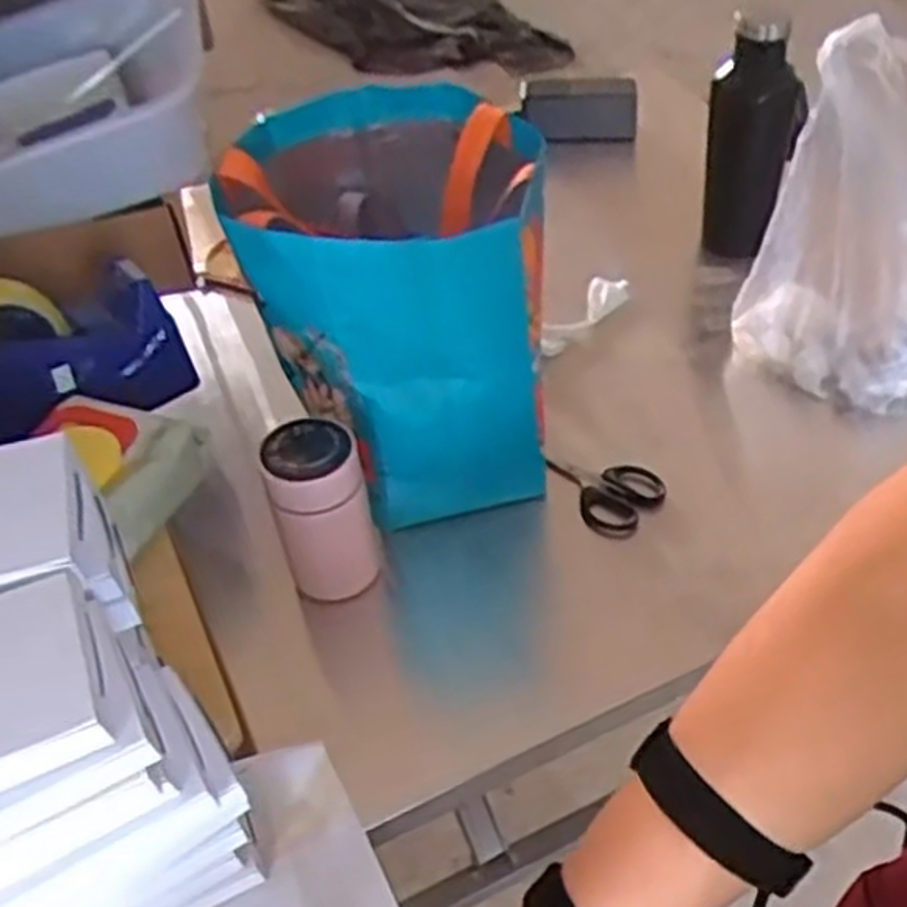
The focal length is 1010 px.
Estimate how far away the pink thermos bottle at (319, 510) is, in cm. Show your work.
Edge pixels: (297, 418), (346, 601)
Real size ~ 13.3 cm
Size in pixels = sqrt((346 - 297)**2 + (601 - 418)**2) = 189 px
Distance = focal length * real size / size in pixels = 1010 * 13.3 / 189 = 71.1 cm
